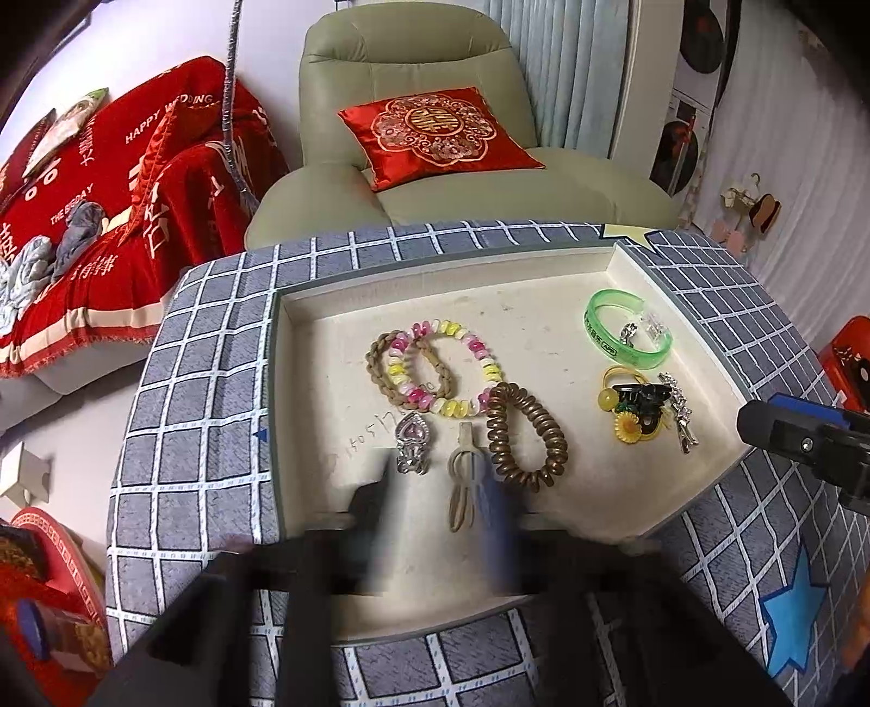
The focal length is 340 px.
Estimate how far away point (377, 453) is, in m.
0.173
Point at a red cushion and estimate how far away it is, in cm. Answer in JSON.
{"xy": [415, 136], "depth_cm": 64.4}
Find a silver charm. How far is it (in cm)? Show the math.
Pixel: (412, 430)
Edges: (412, 411), (412, 471)
Size in pixels = 471 - 411 = 60 px
Physical size ≈ 3.2 cm
Depth = focal length · physical size / size in pixels = 340 · 3.2 / 60 = 18.1 cm
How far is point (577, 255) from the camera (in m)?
0.263
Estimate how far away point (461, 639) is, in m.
0.118
